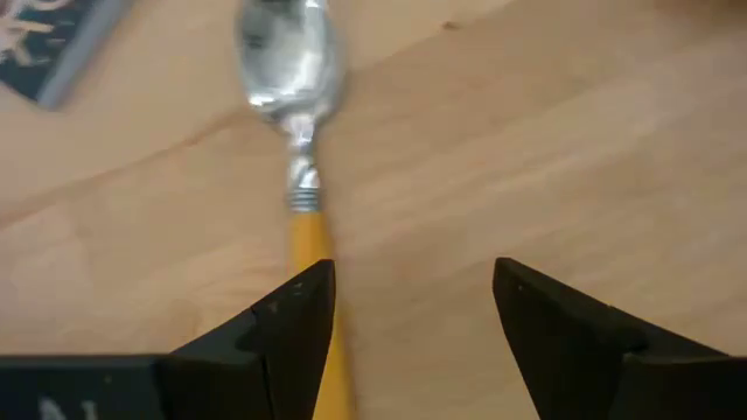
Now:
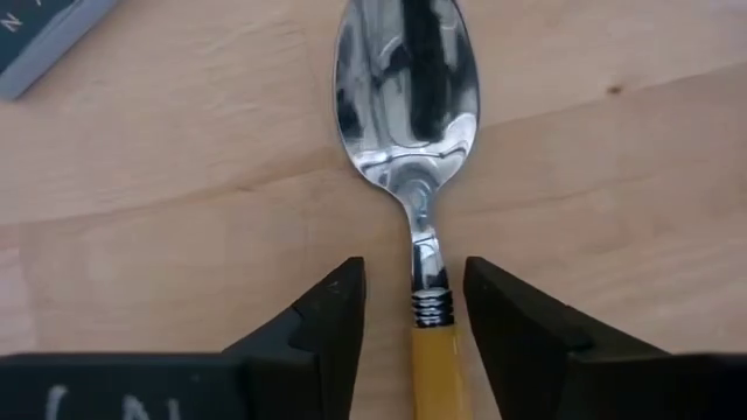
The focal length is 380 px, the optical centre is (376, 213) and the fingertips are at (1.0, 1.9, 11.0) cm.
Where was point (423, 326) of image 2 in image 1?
[297, 212]
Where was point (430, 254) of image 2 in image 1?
[304, 165]
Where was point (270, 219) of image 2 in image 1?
[211, 162]
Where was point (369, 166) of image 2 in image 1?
[261, 106]
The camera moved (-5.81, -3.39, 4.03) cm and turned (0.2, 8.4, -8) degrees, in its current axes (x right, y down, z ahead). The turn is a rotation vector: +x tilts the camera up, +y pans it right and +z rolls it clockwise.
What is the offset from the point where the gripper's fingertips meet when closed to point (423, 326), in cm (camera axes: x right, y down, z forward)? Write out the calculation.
Match in image 1: (297, 212)
Lens distortion: small
Corrected for the turn = (297, 212) rotated by (-0.2, -8.4, 8) degrees = (238, 198)
Shift in x = 238 - 423 = -185 px
Pixels from centre = 238 - 376 = -138 px
Depth = (focal length × move right - pixels from centre × move ahead) / shift = (380 × (-5.81) - (-138) × 4.03) / (-185) = (-2207.8 - (-556.14)) / (-185) = -1651.66 / (-185) = 8.9 cm
Right of the camera = (x - centre x) × depth / focal length = (423 - 376) × 8.9 / 380 = 1.1 cm
Down from the camera = (y - centre y) × depth / focal length = (326 - 213) × 8.9 / 380 = 2.6 cm
Offset = (right, down, depth) - fingertips = (1.1, 2.6, 8.9) - (1.0, 1.9, 11.0) = (0.1, 0.7, -2.1) cm
Between the fingers? yes
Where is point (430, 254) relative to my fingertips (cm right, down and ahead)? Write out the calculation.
Match in image 1: (304, 165)
Lens distortion: small
Corrected for the turn = (304, 165) rotated by (-0.2, -8.4, 8) degrees = (252, 151)
Shift in x = 252 - 430 = -178 px
Pixels from centre = 252 - 376 = -124 px
Depth = (focal length × move right - pixels from centre × move ahead) / shift = (380 × (-5.81) - (-124) × 4.03) / (-178) = (-2207.8 - (-499.72)) / (-178) = -1708.08 / (-178) = 9.6 cm
Right of the camera = (x - centre x) × depth / focal length = (430 - 376) × 9.6 / 380 = 1.4 cm
Down from the camera = (y - centre y) × depth / focal length = (254 - 213) × 9.6 / 380 = 1.0 cm
Offset = (right, down, depth) - fingertips = (1.4, 1.0, 9.6) - (1.0, 1.9, 11.0) = (0.4, -0.9, -1.4) cm
Between the fingers? maybe
